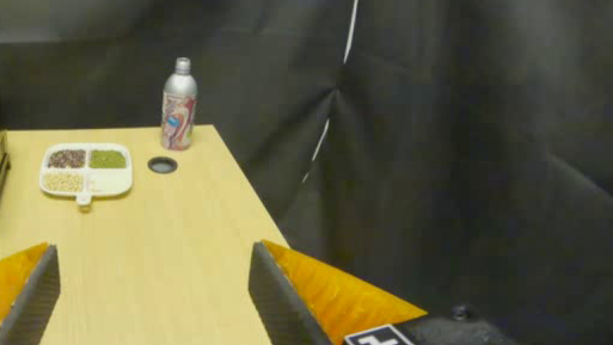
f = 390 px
> Tell me the distance from the viewpoint to the white divided dish near (x=87, y=168).
~22.0 inches
> What's the distance between the spot at (x=97, y=326) and the white divided dish near (x=87, y=168)?
~13.0 inches
> What distance is the upright silver can near (x=178, y=104) from the camera at?
~24.7 inches
> Is the gap between the camera and the spot at (x=362, y=202) smaller than 93 inches? Yes or no?
Yes
> What's the depth of the spot at (x=457, y=240) in this frame?
~28.9 inches
> Is the spot at (x=184, y=131) nearer the camera than the spot at (x=121, y=338) is? Yes or no?
No
> Is the spot at (x=1, y=49) farther from the camera than the spot at (x=97, y=326), or is it the other way around?
The spot at (x=1, y=49)
